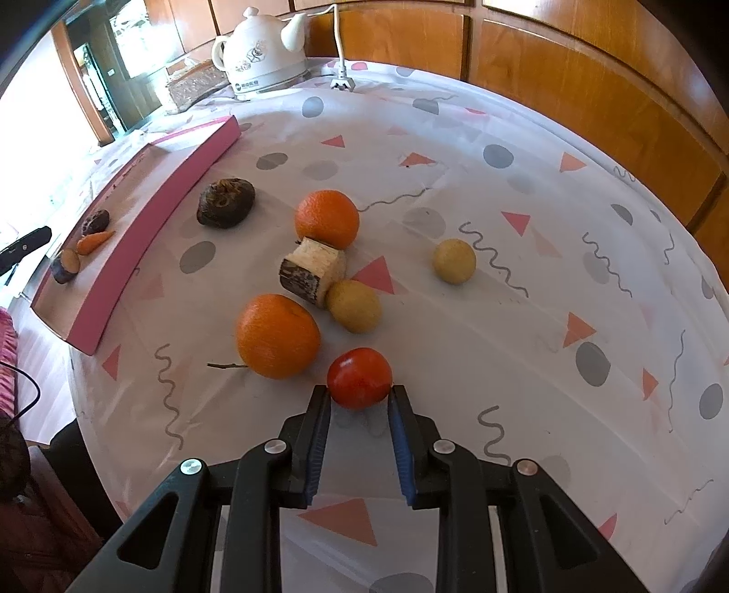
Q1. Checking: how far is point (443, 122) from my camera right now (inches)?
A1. Around 8.8 in.

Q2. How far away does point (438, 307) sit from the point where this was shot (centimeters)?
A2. The depth is 15.2 cm.

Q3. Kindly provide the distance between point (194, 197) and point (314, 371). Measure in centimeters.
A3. About 20.6 cm, straight-line.

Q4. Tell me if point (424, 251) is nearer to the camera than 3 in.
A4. no

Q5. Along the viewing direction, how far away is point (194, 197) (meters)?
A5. Around 0.213 m.

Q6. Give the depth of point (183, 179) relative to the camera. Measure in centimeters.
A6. I'd say 20.4 cm.

